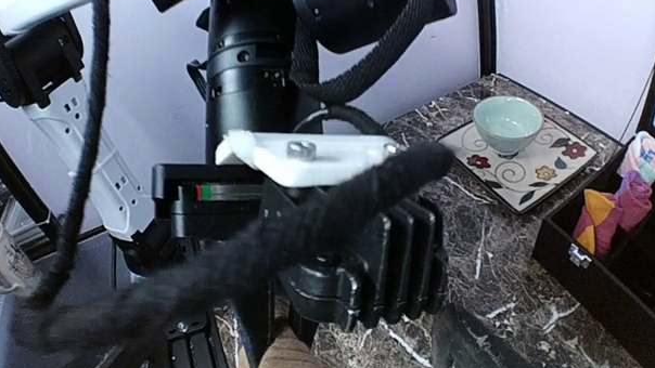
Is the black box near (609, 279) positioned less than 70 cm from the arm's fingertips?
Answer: Yes.
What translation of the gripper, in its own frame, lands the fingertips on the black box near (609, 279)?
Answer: Right 31.7 cm, then down 15.9 cm, then forward 12.0 cm.
